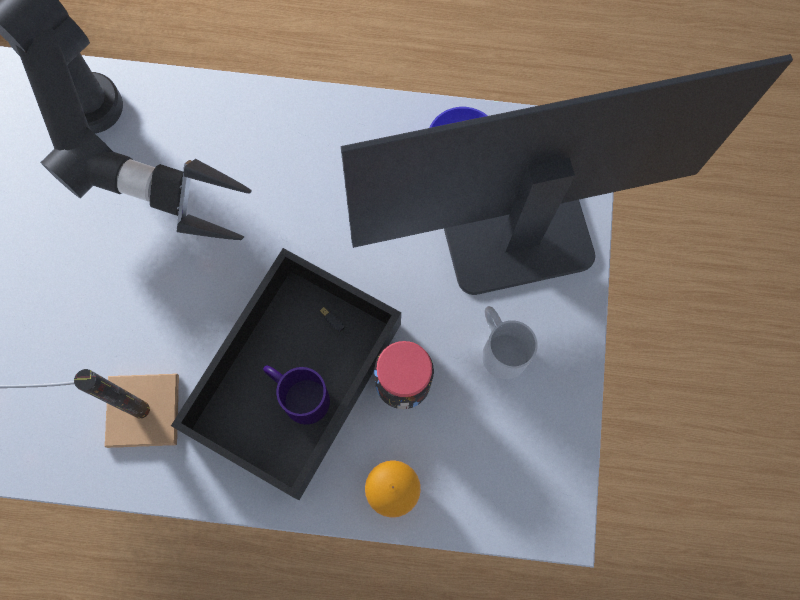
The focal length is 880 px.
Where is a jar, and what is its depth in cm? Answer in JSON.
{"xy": [403, 374], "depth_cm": 120.3}
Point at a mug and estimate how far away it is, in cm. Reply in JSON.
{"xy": [301, 394], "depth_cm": 129.9}
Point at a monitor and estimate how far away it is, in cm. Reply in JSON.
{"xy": [540, 171], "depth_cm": 110.4}
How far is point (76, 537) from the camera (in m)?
2.101
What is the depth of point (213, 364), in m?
1.240
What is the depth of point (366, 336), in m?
1.328
